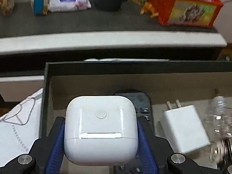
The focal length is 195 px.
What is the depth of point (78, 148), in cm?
9.7
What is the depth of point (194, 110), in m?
0.194
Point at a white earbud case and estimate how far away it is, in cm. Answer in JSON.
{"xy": [101, 130], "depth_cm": 10.0}
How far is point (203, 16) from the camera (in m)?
0.841
